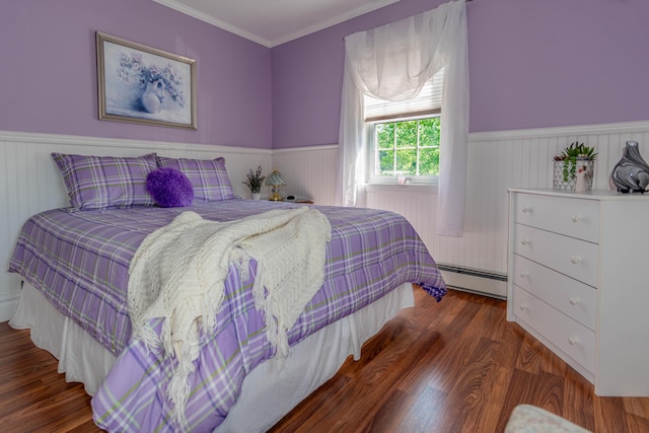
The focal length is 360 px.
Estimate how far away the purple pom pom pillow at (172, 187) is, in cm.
242.0
